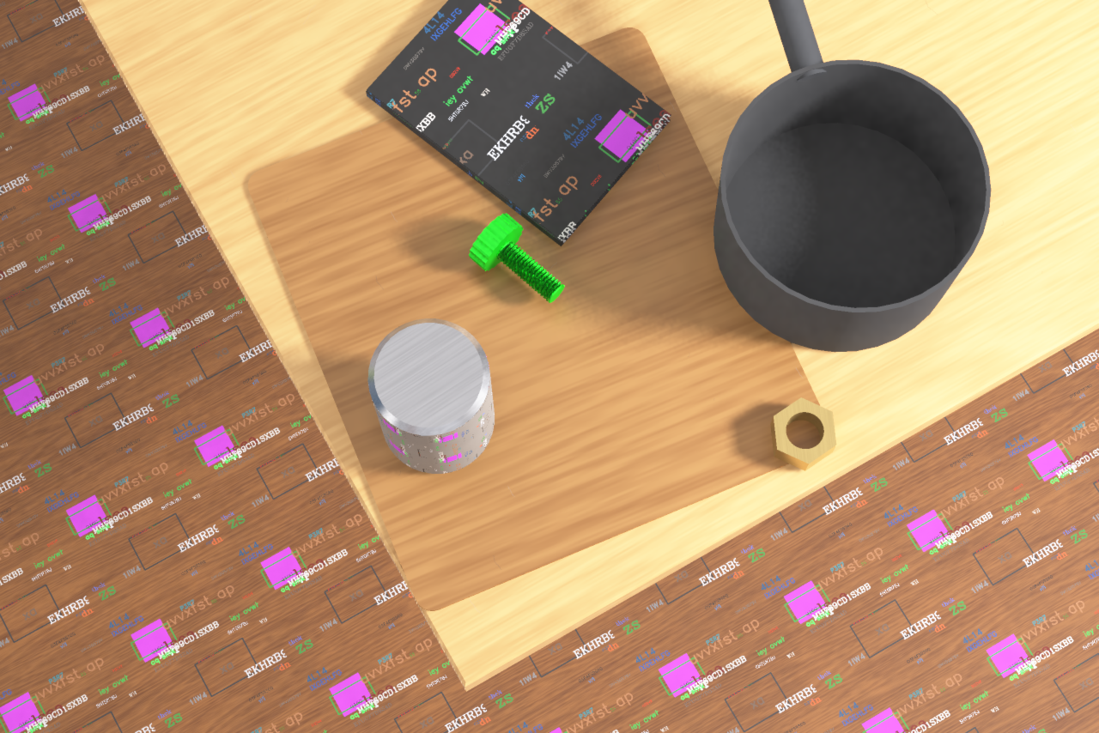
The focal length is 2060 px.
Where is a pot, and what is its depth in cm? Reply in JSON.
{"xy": [847, 197], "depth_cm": 139.2}
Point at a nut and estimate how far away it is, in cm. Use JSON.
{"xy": [812, 416], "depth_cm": 133.9}
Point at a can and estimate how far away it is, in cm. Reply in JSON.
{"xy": [433, 395], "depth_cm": 124.4}
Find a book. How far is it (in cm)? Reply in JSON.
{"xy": [519, 110], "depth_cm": 140.4}
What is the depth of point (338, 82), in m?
1.42
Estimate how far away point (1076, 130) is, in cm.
141.2
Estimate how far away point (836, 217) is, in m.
1.39
